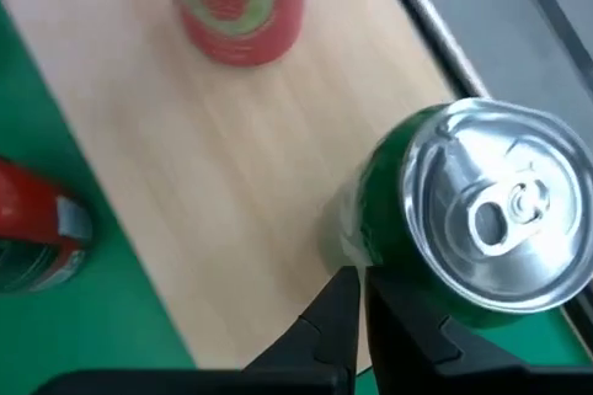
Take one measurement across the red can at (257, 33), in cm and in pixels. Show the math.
Actual span ≈ 5.4 cm
Endpoints: (187, 33), (298, 33)
Apparent span = 298 − 187 = 111 px
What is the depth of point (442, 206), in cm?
10.4
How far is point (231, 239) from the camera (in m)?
0.20
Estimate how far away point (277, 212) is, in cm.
20.8
